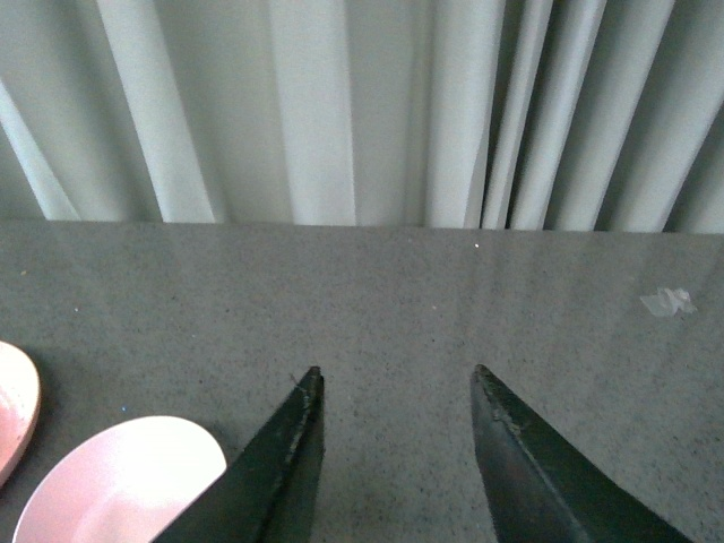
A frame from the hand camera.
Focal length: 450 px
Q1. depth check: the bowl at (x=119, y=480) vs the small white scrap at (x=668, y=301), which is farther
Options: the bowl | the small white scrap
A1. the small white scrap

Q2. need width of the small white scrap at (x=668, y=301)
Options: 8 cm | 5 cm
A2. 5 cm

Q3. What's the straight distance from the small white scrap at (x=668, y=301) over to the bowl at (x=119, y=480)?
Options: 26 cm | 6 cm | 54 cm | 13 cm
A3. 54 cm

